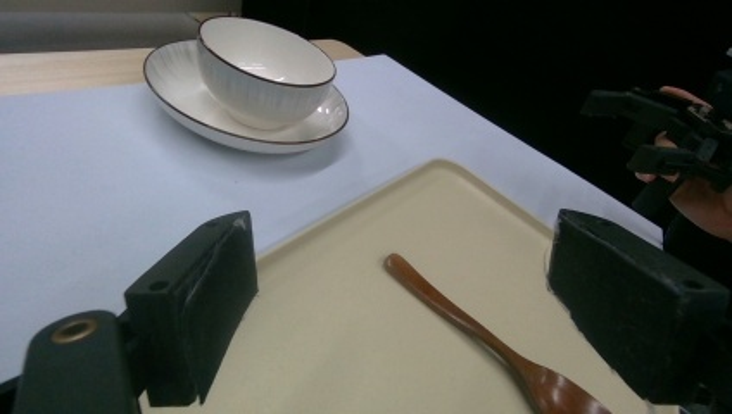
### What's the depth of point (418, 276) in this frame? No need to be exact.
About 11 inches.

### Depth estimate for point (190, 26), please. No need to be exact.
About 80 inches.

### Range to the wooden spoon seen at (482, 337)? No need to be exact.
About 10 inches.

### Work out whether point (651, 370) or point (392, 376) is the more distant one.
Point (392, 376).

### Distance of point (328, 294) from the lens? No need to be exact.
About 9 inches.

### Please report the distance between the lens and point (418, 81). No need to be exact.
About 24 inches.

